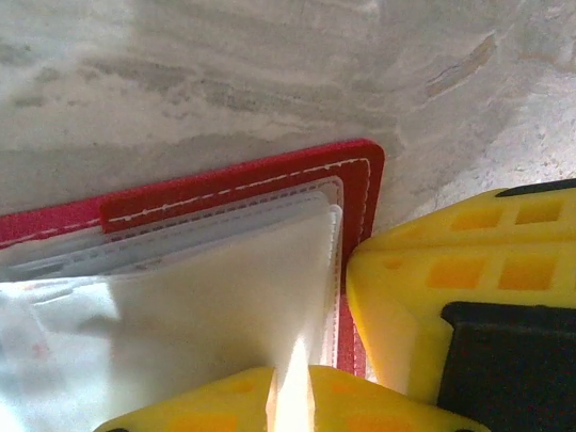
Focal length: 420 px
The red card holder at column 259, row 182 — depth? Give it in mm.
76
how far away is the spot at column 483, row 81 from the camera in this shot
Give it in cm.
10.6
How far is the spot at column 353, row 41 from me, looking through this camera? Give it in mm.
79
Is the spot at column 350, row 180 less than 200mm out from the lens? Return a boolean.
true
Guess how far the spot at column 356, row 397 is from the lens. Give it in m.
0.072
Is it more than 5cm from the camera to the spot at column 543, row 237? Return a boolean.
true
